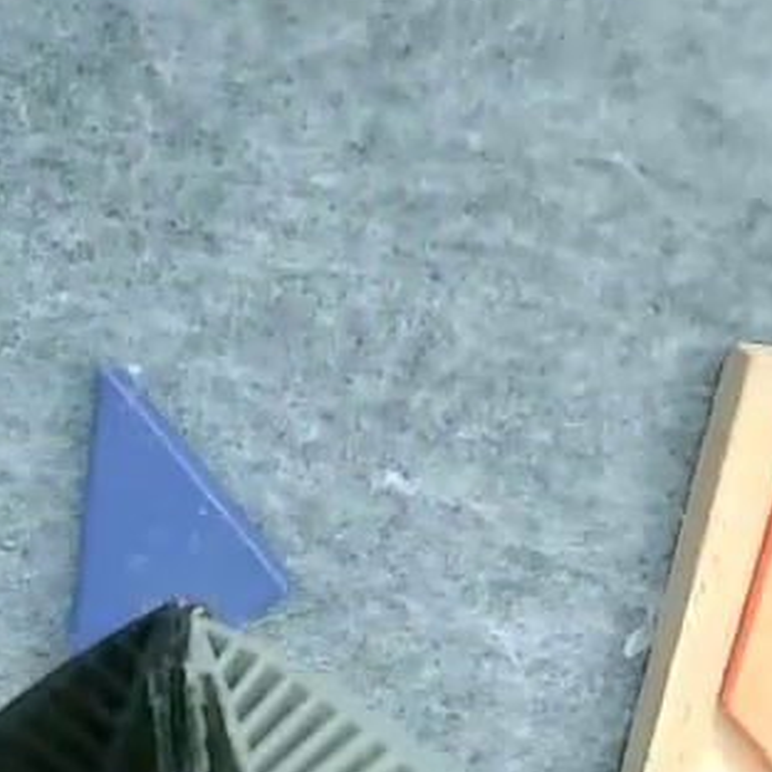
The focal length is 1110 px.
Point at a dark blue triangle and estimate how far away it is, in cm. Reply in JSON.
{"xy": [154, 518], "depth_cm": 17.6}
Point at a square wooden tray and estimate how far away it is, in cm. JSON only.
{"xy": [669, 674], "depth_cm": 17.9}
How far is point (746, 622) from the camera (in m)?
0.175
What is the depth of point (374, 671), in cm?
18.9
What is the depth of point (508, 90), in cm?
15.5
